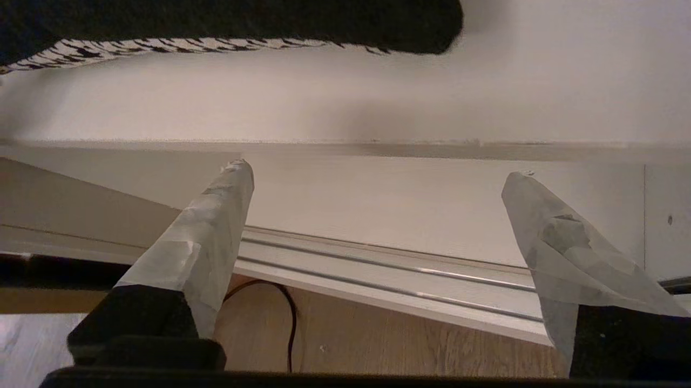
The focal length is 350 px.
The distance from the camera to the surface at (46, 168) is 0.497m.
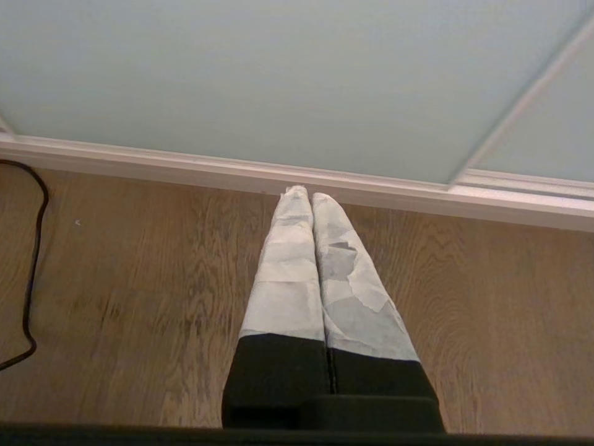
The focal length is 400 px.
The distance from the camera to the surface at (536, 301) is 0.761m.
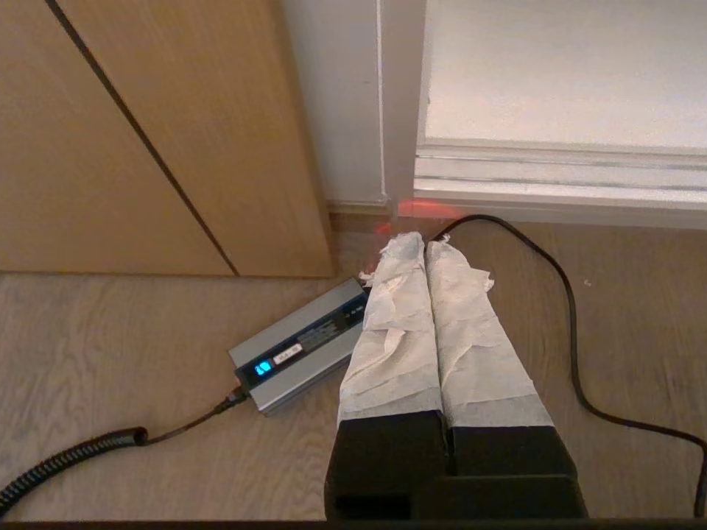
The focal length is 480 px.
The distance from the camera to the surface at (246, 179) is 0.550m.
